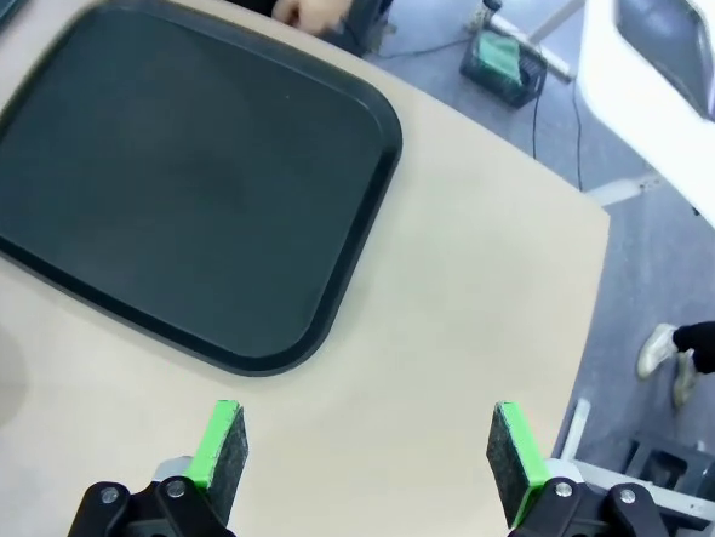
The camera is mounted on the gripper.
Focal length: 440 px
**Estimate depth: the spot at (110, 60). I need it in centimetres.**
Around 31.9 centimetres.

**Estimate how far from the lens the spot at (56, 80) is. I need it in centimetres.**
Roughly 30.2 centimetres from the viewpoint.

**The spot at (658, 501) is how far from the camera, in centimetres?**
Looks like 89.1 centimetres.

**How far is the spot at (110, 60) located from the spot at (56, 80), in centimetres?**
approx 5.5 centimetres

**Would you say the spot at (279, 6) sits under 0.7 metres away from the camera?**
Yes

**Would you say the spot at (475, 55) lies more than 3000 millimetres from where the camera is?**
No

